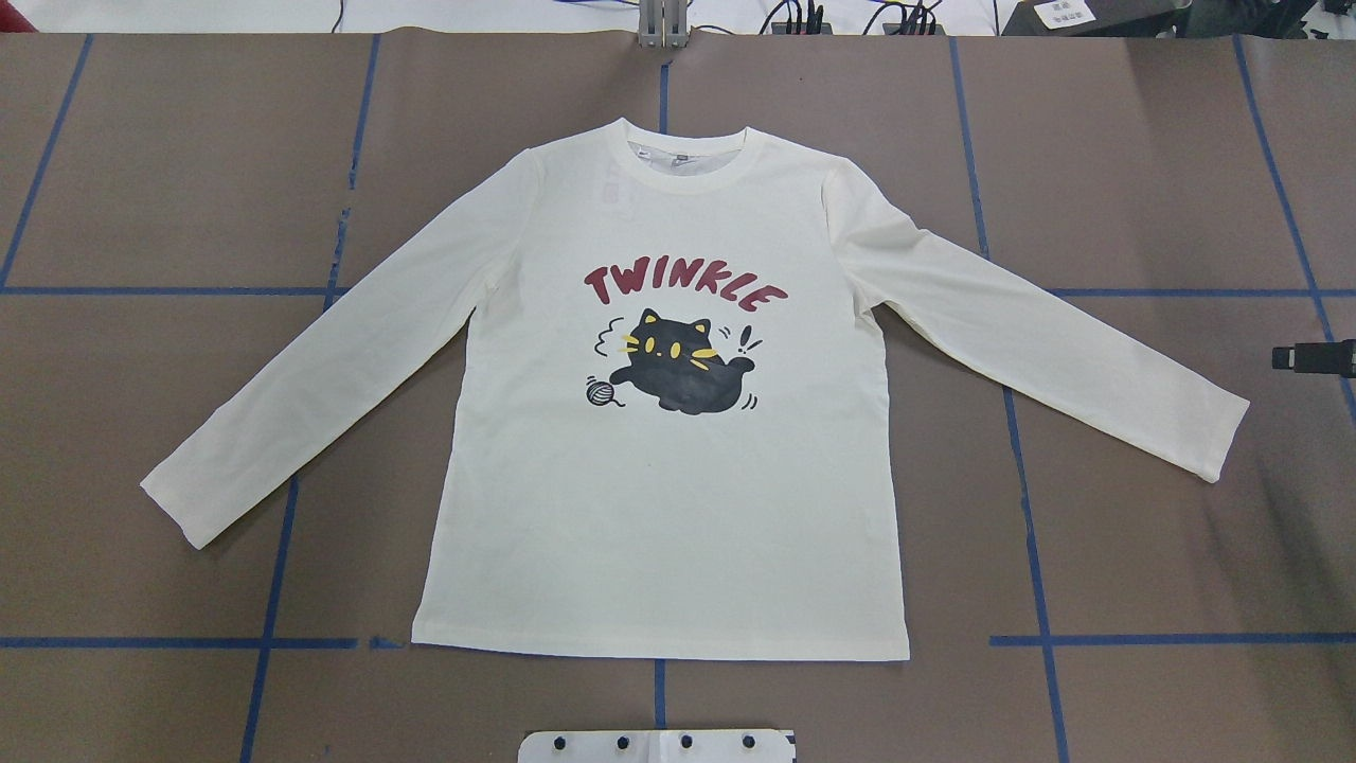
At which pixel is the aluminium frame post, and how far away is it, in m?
(662, 23), 0.989 m
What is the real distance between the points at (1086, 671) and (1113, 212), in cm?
56.0
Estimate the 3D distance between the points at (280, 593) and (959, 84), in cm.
104.7
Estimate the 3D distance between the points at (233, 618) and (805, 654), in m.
0.587
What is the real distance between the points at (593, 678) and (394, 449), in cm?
33.1
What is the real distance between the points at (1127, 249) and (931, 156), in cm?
27.0
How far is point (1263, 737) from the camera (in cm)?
73.5
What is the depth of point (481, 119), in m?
0.985
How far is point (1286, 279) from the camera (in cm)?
91.8
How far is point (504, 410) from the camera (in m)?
0.835
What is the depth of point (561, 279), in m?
0.902
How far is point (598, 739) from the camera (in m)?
0.710
